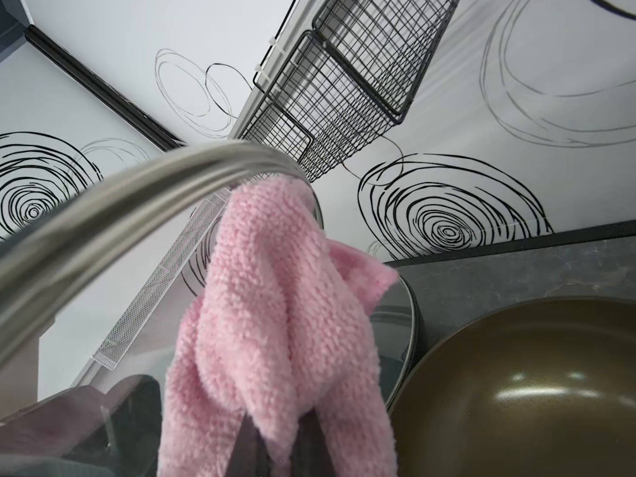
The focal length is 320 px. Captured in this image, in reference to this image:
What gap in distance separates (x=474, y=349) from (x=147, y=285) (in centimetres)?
65.0

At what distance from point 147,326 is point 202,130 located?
1.494 ft

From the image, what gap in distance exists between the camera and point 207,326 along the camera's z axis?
85 mm

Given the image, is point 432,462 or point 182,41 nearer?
point 432,462

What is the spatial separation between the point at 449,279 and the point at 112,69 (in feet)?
2.74

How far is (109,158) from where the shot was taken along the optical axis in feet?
2.42

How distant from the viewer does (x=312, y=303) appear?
0.09 m

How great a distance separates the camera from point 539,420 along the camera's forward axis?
32.8cm

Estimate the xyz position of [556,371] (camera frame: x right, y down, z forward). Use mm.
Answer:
(216, 114, 324)

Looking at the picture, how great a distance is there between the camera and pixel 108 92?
745mm

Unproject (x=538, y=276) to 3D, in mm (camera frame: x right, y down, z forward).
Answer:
(276, 46, 445)

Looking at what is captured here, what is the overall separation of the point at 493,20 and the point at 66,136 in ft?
2.81

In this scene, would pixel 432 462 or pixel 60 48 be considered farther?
pixel 60 48

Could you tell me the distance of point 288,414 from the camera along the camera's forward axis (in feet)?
0.25

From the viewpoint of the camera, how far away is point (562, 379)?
32.1 centimetres

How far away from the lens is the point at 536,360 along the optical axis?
33.3cm

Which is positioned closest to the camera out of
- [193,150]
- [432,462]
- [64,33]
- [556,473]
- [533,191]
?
[193,150]

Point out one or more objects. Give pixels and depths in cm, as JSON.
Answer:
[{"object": "cloth", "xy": [266, 312], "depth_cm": 8.3}, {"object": "brown pan", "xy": [574, 410], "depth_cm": 31.1}]
